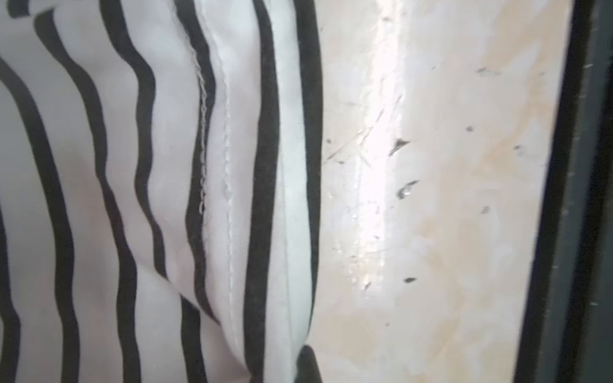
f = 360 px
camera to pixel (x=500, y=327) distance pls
14.3 cm
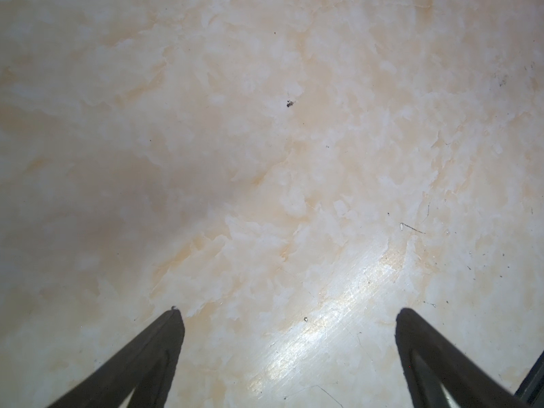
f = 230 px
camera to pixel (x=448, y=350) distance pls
6.8 cm
